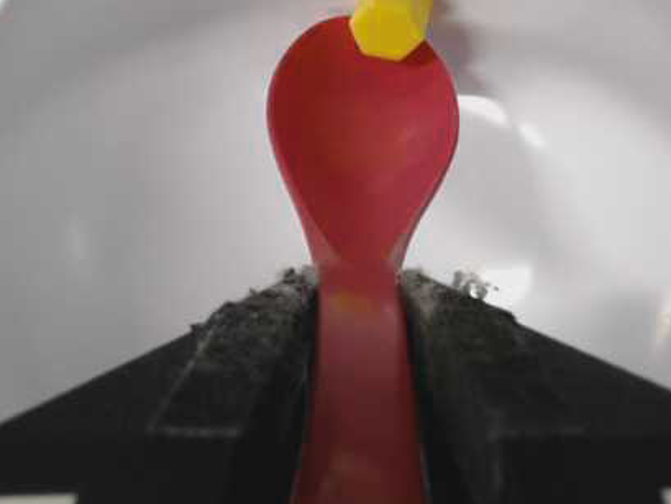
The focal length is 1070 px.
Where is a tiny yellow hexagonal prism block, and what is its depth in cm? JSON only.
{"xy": [389, 20], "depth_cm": 19.9}
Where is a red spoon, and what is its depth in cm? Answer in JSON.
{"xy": [363, 127], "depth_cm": 18.5}
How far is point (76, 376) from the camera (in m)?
0.223
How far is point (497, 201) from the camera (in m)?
0.243
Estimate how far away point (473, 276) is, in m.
0.246
